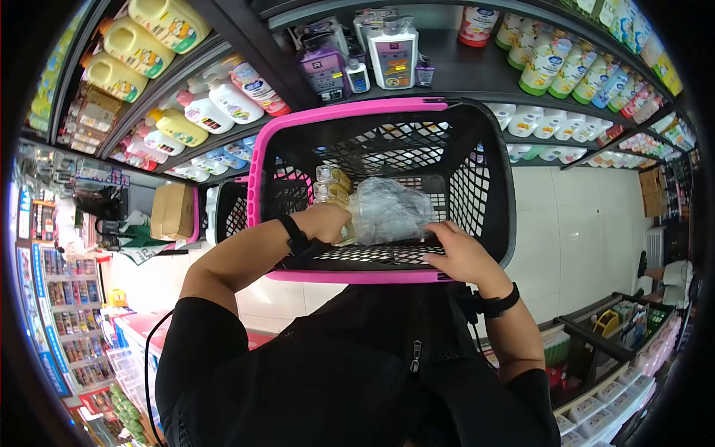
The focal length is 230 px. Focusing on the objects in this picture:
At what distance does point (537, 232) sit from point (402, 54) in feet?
4.652

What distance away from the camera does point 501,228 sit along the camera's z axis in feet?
1.321

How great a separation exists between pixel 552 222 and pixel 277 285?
1.886 meters

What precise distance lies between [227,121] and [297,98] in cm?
24.4

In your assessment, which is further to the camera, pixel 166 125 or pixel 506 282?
pixel 166 125

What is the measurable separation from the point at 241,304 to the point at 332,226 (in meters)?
1.372

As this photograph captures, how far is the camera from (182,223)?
3.104ft

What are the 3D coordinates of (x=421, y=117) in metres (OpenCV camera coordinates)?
(0.144, -0.233, 0.471)

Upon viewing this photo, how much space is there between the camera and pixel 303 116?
1.572 feet

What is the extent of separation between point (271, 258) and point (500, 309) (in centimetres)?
37.7

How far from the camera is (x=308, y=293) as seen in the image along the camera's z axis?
4.504ft

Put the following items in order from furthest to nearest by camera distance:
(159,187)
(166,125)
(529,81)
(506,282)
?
1. (159,187)
2. (166,125)
3. (529,81)
4. (506,282)

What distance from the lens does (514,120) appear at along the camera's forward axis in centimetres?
66.6

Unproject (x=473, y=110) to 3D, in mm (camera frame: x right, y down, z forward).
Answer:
(240, -227, 395)

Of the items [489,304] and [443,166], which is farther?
[443,166]

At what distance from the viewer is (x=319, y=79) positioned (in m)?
0.456

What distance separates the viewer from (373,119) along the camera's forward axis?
0.502 meters

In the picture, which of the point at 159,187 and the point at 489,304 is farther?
the point at 159,187

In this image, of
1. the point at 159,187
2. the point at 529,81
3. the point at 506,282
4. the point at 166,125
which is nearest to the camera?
the point at 506,282

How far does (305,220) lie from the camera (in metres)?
0.397

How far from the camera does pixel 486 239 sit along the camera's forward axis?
47.7 centimetres

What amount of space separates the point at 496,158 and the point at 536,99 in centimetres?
32.7

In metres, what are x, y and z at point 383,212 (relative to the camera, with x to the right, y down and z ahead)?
(0.089, -0.026, 0.837)
